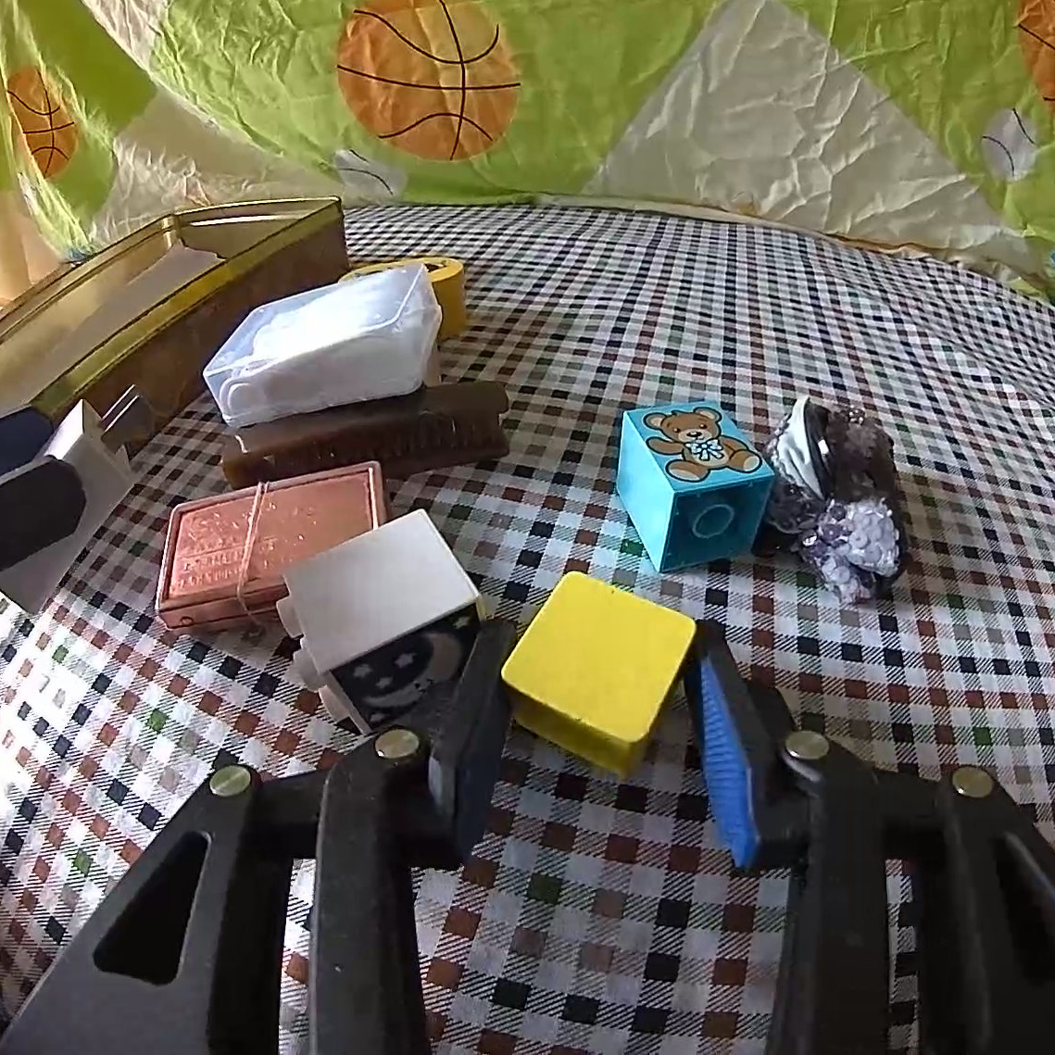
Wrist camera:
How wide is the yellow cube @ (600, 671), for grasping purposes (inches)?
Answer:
It measures about 1.2 inches.
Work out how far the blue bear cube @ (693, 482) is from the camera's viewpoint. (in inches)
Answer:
The camera is 5.7 inches from the blue bear cube @ (693, 482).
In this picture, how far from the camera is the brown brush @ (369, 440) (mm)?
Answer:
It's about 173 millimeters away.
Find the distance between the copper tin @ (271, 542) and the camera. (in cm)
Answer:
That's 13.8 centimeters.
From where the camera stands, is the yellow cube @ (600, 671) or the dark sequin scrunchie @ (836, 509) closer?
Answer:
The yellow cube is in front.
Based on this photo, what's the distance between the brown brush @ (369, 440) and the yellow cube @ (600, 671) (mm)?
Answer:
Approximately 114 millimeters.
